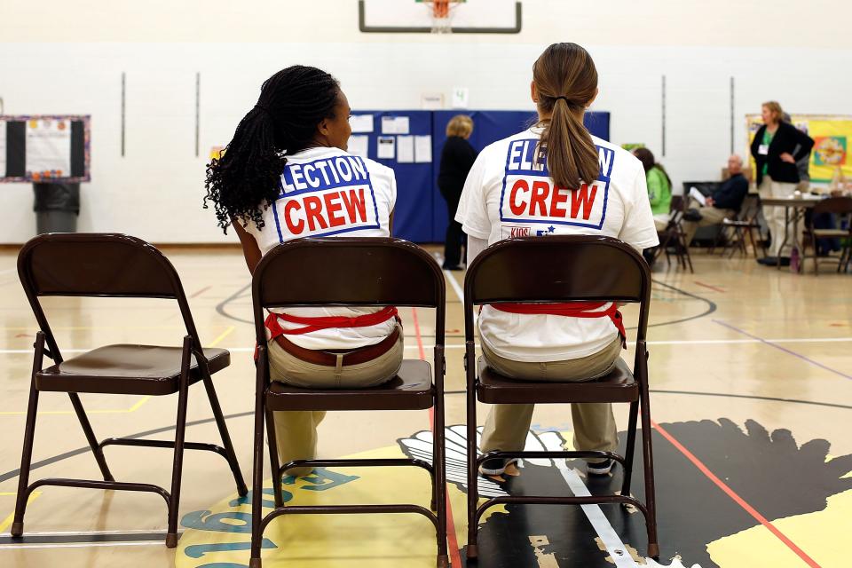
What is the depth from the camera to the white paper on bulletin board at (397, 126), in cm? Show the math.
Opposite edges: (381, 125), (409, 125)
Physical size parallel to the image plane: about 34.1 cm
Size in pixels = 409 - 381 = 28 px
Focal length: about 830 px
Distance from the camera = focal length * physical size / size in pixels = 830 * 34.1 / 28 = 1010.8 cm
